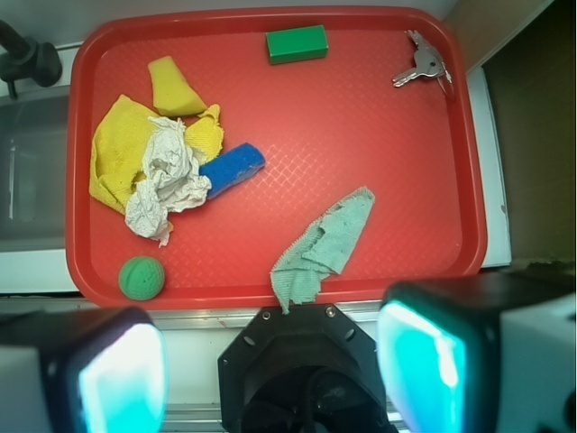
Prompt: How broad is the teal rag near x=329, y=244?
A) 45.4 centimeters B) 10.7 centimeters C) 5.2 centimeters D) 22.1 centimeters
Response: C

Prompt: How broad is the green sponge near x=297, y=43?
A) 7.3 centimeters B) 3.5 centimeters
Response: B

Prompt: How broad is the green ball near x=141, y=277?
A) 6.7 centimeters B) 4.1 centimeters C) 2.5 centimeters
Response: B

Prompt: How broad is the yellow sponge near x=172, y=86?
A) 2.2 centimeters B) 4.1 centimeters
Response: B

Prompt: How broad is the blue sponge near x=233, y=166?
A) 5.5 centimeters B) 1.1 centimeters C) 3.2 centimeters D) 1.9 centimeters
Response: C

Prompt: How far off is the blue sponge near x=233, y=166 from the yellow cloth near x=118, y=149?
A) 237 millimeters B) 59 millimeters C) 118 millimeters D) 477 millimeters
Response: C

